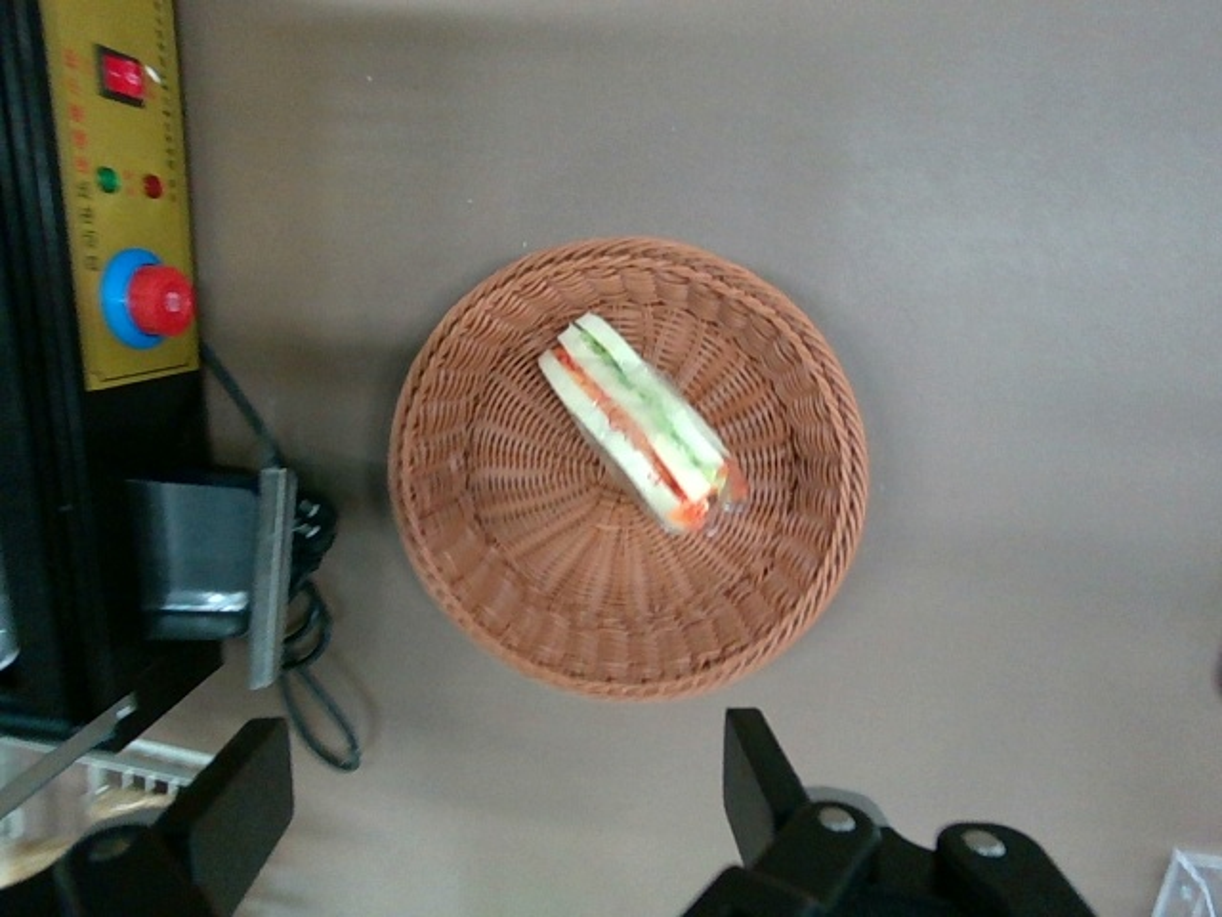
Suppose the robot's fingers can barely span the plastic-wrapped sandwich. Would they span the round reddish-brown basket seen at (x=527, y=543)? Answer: No.
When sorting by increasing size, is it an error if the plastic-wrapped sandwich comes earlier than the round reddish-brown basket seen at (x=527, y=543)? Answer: No.
